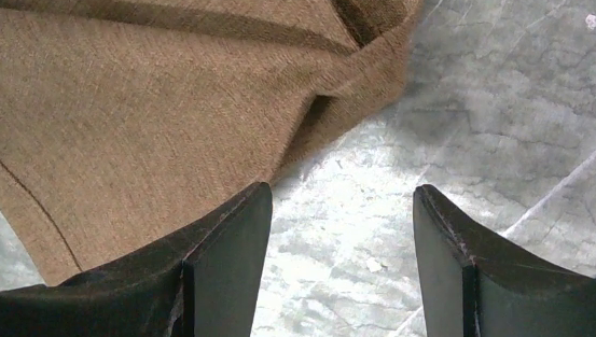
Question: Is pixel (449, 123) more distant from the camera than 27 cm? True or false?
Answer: false

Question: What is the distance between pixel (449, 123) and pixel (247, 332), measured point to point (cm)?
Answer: 10.7 cm

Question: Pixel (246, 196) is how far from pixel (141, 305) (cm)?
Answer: 6.6 cm

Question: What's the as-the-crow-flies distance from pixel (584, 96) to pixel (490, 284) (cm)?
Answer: 12.4 cm

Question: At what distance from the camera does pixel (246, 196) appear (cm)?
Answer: 13.2 cm

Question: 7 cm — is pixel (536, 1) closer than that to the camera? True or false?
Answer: false

